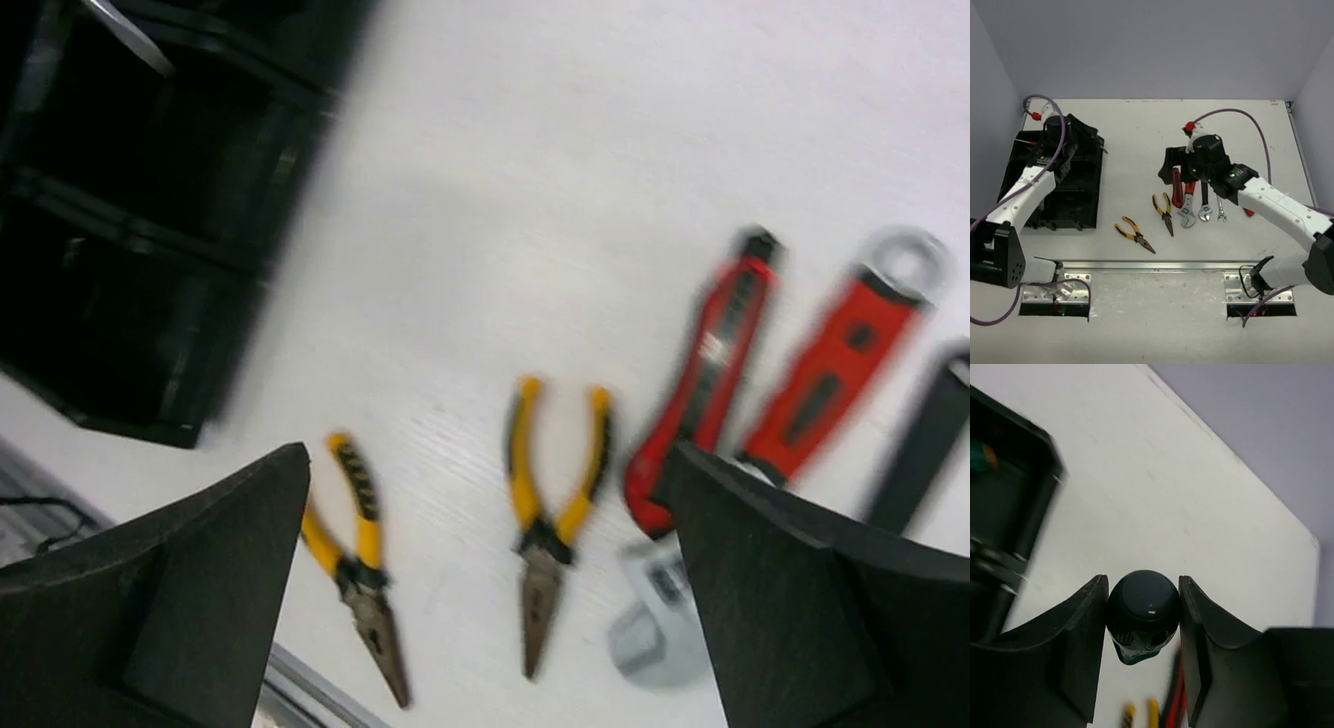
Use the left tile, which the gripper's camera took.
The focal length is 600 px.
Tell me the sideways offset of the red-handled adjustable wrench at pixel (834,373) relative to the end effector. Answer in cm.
right 15.9cm
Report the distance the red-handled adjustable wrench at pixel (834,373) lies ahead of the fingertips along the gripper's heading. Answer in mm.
around 95mm
